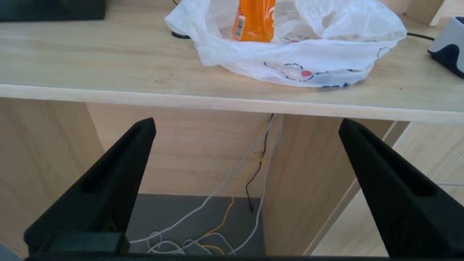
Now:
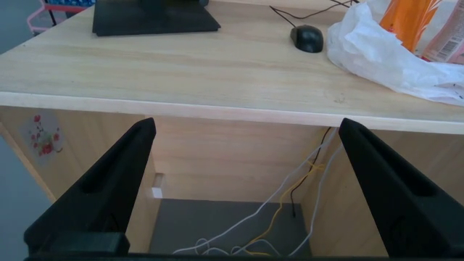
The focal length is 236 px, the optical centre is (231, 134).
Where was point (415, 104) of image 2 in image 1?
[242, 84]
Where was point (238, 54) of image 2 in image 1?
[100, 39]
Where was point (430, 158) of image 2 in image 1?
[327, 146]
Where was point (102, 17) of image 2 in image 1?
out of view
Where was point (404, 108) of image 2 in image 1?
[226, 87]
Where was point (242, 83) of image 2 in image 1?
[74, 64]
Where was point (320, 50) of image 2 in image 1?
hidden
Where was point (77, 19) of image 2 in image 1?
out of view
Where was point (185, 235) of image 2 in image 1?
[137, 227]
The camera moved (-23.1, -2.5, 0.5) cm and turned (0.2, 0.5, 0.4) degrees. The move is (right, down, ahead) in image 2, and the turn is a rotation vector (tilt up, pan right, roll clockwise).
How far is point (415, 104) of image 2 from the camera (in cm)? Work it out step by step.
Match in image 1: (242, 84)
Lens distortion: small
Corrected for the turn = (242, 84) rotated by (-0.2, -0.5, -0.4) degrees = (240, 85)
Parallax in x = 240 - 415 = -175 px
Pixels from centre = 240 - 231 = 9 px
Depth = (focal length · move right - pixels from centre · move ahead) / parallax = (236 · (-23.1) - 9 · 0.5) / (-175) = (-5451.6 - 4.5) / (-175) = -5456.1 / (-175) = 31.2 cm
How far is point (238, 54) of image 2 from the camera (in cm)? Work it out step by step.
Match in image 1: (100, 39)
Lens distortion: small
Corrected for the turn = (100, 39) rotated by (-0.2, -0.5, -0.4) degrees = (97, 40)
Parallax in x = 97 - 238 = -141 px
Pixels from centre = 97 - 231 = -134 px
Depth = (focal length · move right - pixels from centre · move ahead) / parallax = (236 · (-23.1) - (-134) · 0.5) / (-141) = (-5451.6 - (-67)) / (-141) = -5384.6 / (-141) = 38.2 cm
